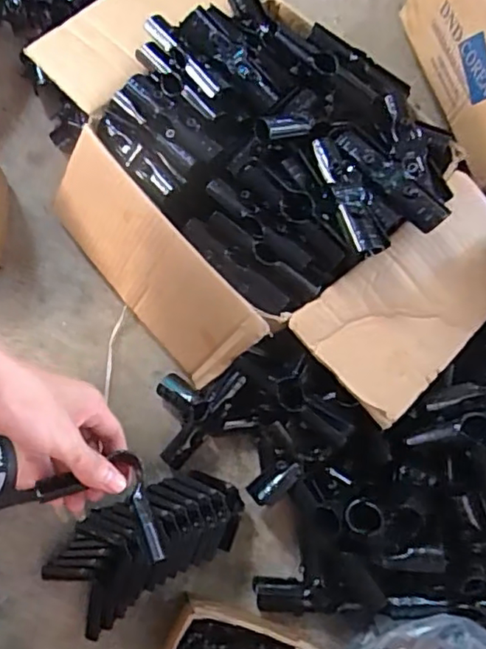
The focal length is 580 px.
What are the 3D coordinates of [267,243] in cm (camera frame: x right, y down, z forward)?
(2.0, -8.4, 59.0)

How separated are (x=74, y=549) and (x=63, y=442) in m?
0.274

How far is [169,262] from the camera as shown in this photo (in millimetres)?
611

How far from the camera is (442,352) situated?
2.071ft

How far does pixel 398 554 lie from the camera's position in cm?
60.4

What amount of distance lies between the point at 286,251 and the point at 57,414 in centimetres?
29.3

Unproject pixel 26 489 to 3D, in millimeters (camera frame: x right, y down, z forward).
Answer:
(-228, 170, 590)

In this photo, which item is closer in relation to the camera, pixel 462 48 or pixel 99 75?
pixel 99 75

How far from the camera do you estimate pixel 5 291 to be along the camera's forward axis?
2.259ft

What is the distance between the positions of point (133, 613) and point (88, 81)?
22.83 inches

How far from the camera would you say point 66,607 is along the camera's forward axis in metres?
0.609

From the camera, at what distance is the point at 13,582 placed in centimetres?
61.3

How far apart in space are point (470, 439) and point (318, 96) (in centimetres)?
37.6

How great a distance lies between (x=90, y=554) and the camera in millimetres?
608

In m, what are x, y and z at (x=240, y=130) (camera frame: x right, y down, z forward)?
(-0.006, -0.204, 0.596)

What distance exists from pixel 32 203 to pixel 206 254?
0.286 m

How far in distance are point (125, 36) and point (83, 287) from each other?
304 millimetres

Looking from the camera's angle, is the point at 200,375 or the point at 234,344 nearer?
the point at 234,344

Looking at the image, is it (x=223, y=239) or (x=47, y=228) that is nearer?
(x=223, y=239)

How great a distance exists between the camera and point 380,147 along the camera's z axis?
0.618 meters

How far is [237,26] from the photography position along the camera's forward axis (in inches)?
25.24
